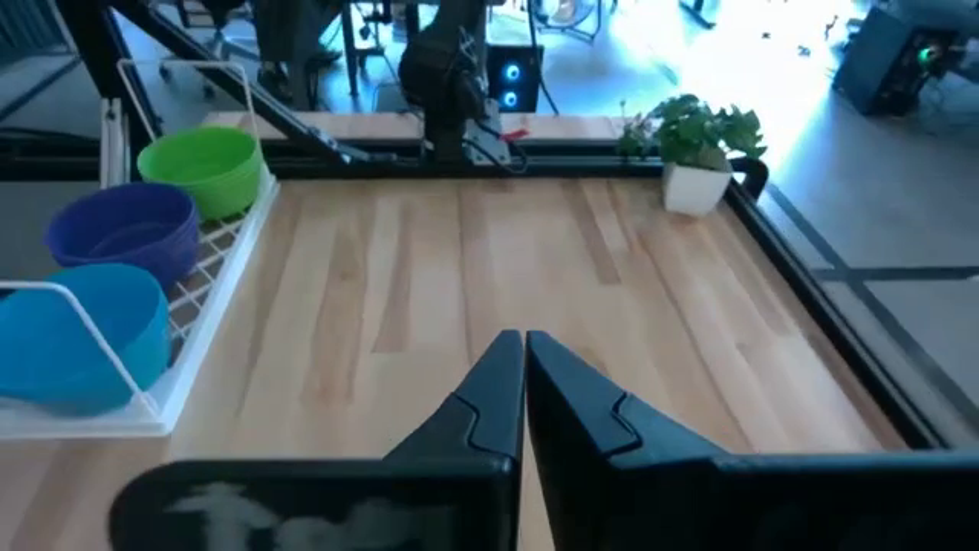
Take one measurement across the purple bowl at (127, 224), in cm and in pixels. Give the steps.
Real size ≈ 12.3 cm
Opposite edges: (58, 213), (198, 243)
Apparent size = sqrt((198 - 58)^2 + (243 - 213)^2) = 143 px
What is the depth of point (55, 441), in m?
0.37
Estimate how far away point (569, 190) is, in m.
0.65
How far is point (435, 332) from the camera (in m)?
0.46
